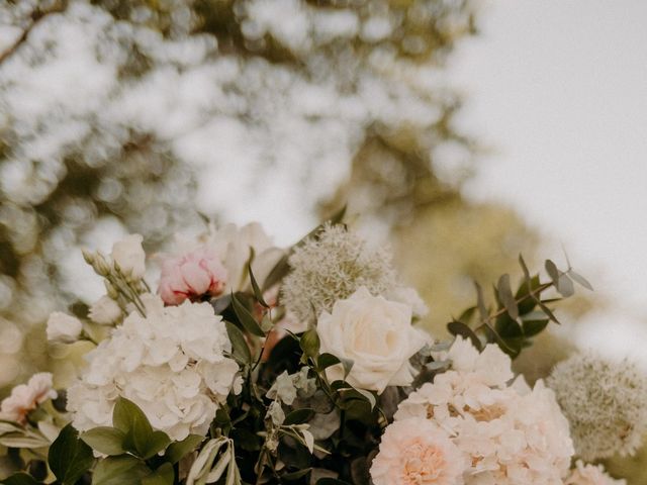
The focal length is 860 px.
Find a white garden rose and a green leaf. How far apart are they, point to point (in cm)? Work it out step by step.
White garden rose: at (370, 341), depth ≈ 77.4 cm
Green leaf: at (254, 282), depth ≈ 78.5 cm
Gap across the image ≈ 11.7 cm
Depth gap = 78.5 - 77.4 = 1.1 cm
Straight-line distance = sqrt(gap across the image^2 + depth gap^2) = sqrt(11.7^2 + 1.1^2) = 11.8 cm
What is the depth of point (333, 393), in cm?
77.9
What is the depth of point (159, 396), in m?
0.755
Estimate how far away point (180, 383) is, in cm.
75.4
